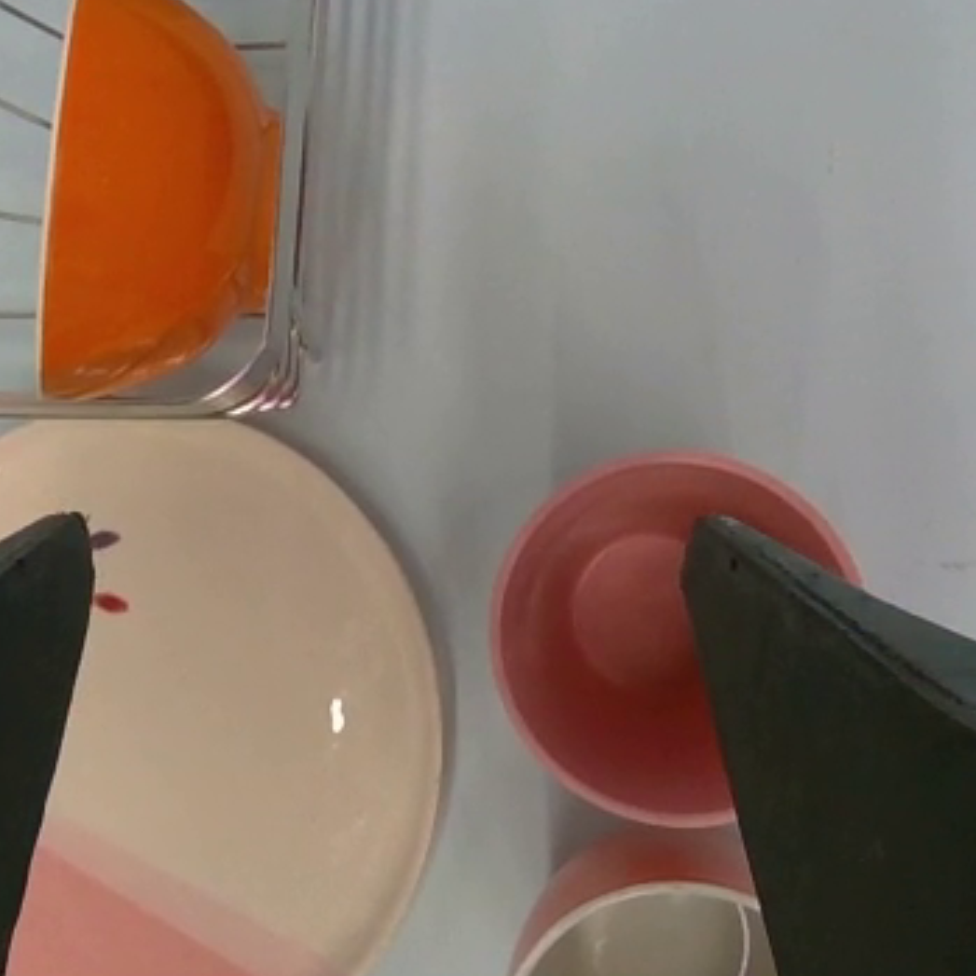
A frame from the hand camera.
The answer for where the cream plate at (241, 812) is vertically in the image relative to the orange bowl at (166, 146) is down.
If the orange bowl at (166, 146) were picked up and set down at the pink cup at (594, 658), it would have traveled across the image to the right.
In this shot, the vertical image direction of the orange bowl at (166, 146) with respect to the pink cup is up.
